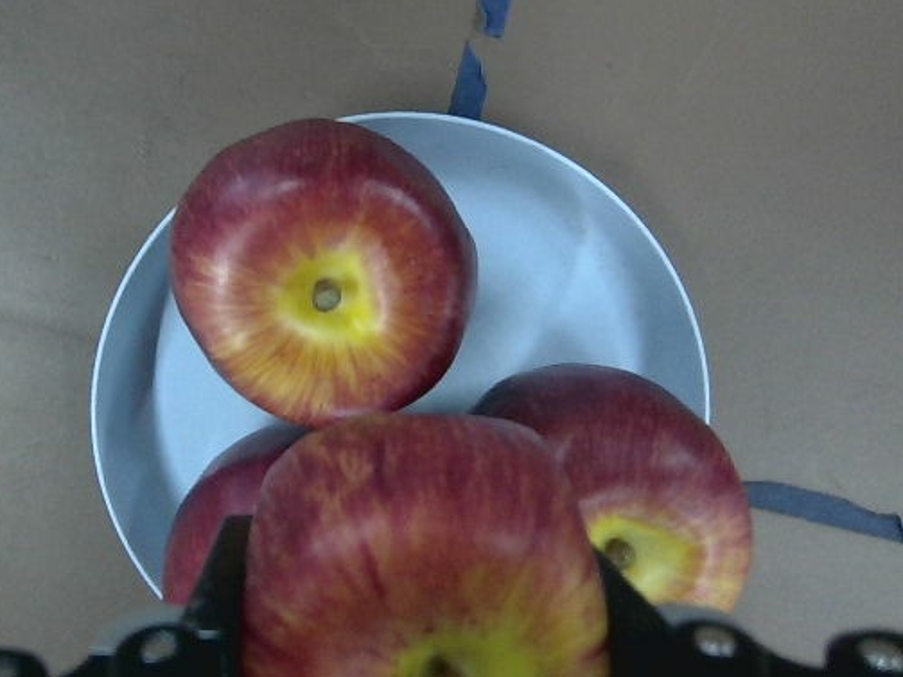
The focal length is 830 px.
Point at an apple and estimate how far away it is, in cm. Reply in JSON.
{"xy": [422, 557], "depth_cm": 11.3}
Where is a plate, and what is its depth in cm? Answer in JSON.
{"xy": [580, 284], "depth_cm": 25.2}
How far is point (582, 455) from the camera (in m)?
0.197
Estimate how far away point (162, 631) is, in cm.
11.1
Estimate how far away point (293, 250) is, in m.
0.186
